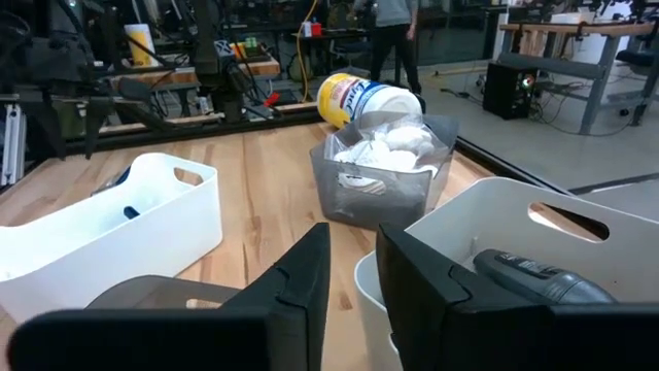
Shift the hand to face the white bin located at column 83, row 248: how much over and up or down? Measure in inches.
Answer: 7.6 to the left, 3.0 down
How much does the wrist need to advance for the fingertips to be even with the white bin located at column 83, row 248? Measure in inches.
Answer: 4.7
